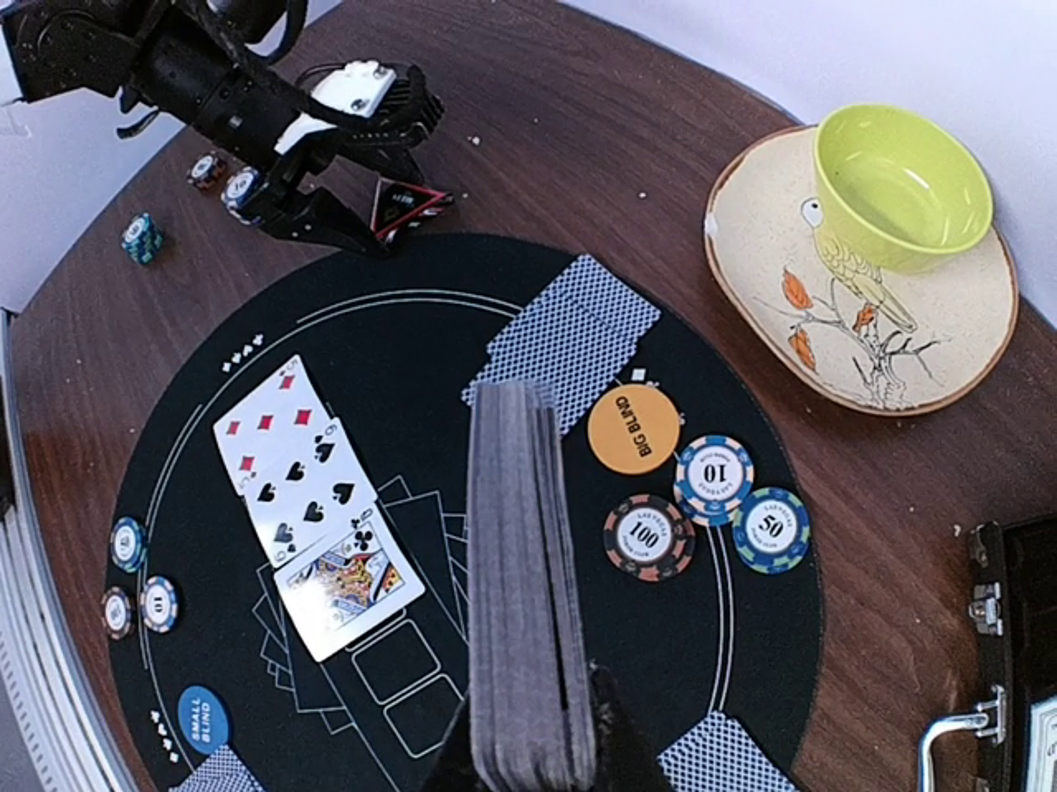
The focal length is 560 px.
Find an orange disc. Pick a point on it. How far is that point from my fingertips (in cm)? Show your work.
Where the fingertips would meet: pixel (545, 691), depth ~ 9.2 cm
Orange disc: pixel (633, 424), depth ~ 29.2 cm
Ahead = object depth - fingertip depth = 29.2 - 9.2 = 20.0 cm
Right of the fingertips ~ 4.9 cm
Down from the fingertips ~ -3.7 cm
Total distance = sqrt(ahead**2 + right**2 + down**2) = sqrt(20.0**2 + 4.9**2 + (-3.7)**2) = 20.9 cm
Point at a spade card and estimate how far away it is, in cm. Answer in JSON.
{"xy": [303, 502], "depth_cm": 31.6}
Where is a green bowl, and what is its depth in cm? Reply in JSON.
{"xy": [904, 197], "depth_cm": 28.3}
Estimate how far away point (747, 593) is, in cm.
25.5
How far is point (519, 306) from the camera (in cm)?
33.4
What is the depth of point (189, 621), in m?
0.307
